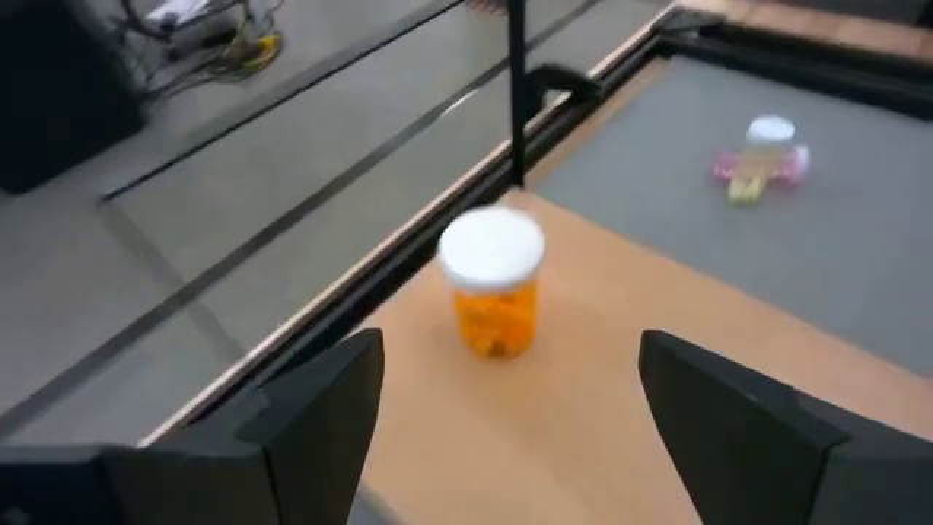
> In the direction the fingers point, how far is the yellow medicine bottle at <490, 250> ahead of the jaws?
About 94mm.
